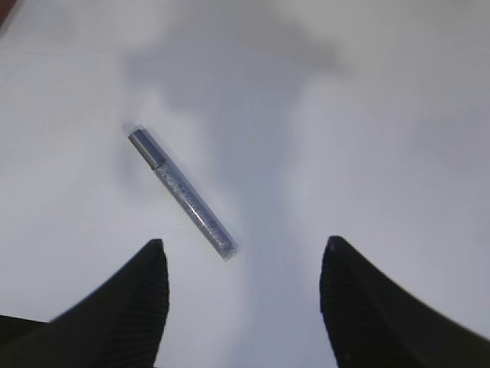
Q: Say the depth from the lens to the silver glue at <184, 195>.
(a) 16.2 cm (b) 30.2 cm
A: b
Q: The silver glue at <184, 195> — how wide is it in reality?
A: 1.6 cm
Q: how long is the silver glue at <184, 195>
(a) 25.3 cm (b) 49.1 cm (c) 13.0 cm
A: c
